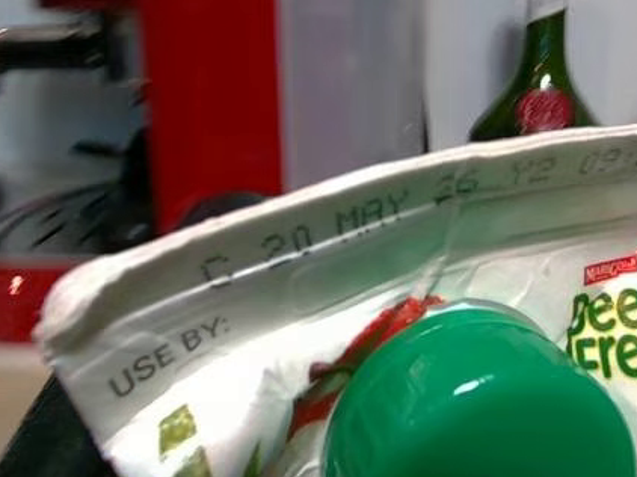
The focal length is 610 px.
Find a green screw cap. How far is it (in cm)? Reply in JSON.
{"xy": [474, 440], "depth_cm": 5.6}
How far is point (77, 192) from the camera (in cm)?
45.5
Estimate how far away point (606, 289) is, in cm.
7.0
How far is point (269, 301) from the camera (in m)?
0.06
